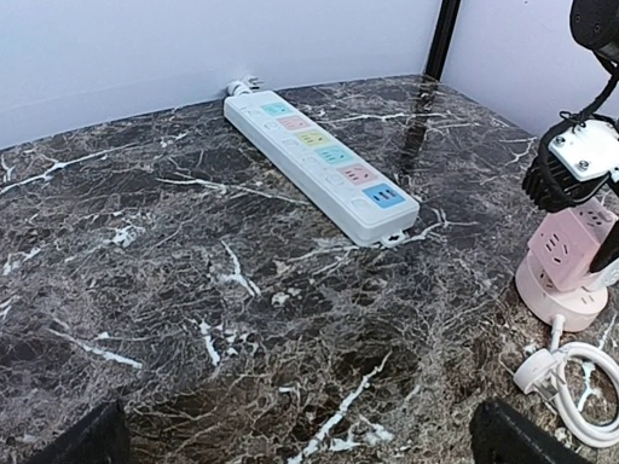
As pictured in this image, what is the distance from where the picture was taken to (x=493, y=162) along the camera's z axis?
57.6 centimetres

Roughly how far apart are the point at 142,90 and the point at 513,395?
59.3cm

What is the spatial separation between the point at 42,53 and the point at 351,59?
0.549 m

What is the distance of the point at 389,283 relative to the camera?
366mm

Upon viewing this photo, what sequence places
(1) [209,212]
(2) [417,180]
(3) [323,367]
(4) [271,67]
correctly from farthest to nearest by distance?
(4) [271,67], (2) [417,180], (1) [209,212], (3) [323,367]

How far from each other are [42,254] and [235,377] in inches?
8.45

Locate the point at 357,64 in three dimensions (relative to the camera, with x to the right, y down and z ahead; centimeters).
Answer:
(9.6, -32.9, 77.1)

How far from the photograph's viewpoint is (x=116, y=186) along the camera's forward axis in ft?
1.361

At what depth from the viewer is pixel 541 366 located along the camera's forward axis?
0.270m

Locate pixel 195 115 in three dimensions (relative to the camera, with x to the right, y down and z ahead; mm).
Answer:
(-163, -165, 560)

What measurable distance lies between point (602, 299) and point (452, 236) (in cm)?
17.5

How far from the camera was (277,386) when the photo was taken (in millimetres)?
277

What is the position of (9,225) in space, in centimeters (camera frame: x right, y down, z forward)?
(-30.5, -0.3, 34.6)

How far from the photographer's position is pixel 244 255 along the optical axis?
14.49 inches

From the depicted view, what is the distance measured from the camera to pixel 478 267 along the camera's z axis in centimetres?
39.7

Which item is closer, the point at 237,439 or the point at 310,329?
the point at 237,439

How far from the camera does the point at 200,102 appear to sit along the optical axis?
0.623 meters

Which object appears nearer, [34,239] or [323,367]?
[323,367]

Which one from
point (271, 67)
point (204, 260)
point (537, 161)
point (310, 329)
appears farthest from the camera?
point (271, 67)

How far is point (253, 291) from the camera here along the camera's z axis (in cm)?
33.9

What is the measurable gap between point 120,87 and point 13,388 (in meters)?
0.442

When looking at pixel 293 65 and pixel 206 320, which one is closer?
pixel 206 320

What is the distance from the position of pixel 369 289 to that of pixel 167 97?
43.2 cm
